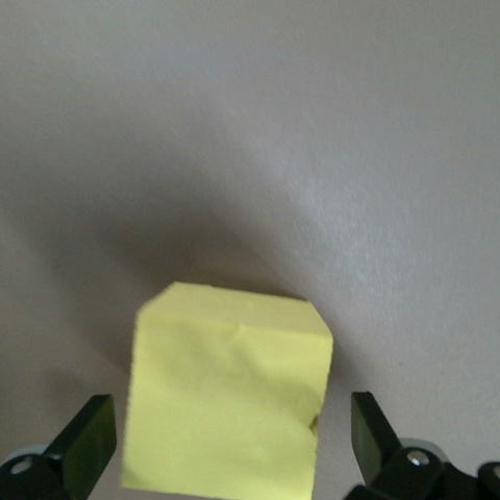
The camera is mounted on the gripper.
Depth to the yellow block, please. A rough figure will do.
Looks like 120 millimetres.
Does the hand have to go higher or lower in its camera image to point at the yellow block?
Direction: up.
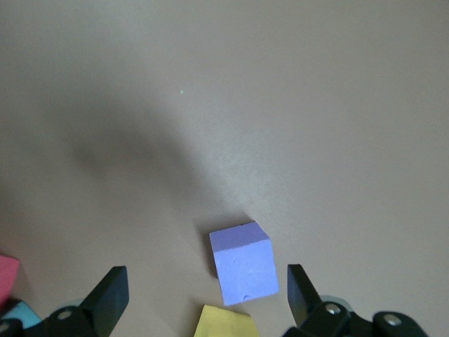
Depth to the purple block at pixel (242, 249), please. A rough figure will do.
Looks like 264 millimetres.
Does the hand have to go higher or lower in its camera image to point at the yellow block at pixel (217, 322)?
Direction: down.
